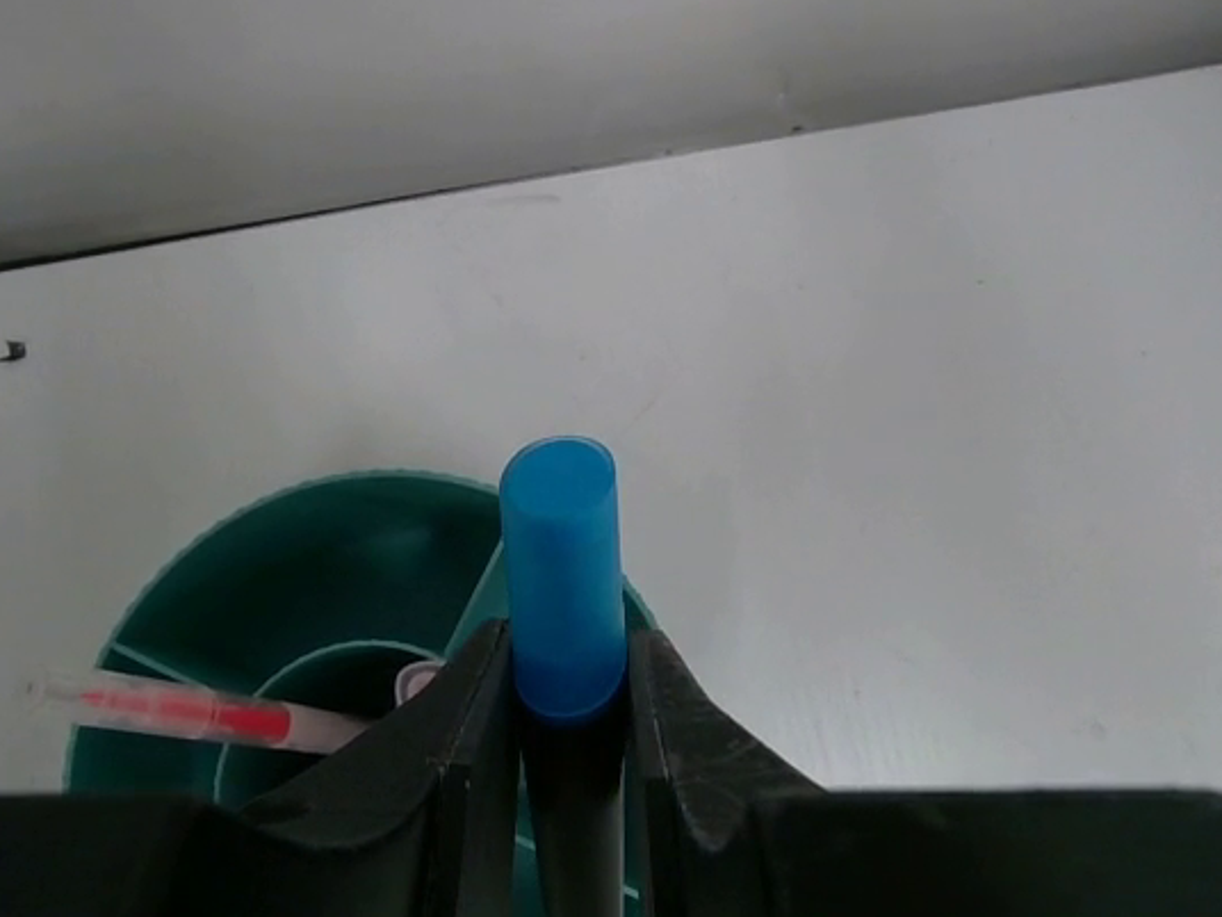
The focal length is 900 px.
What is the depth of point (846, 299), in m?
0.341
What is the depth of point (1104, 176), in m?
0.357
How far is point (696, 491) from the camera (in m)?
0.324
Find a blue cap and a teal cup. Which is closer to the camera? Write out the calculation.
Blue cap: pixel (559, 489), depth ≈ 10.5 cm
Teal cup: pixel (343, 580), depth ≈ 28.5 cm
Depths: 10.5 < 28.5
Closer: blue cap
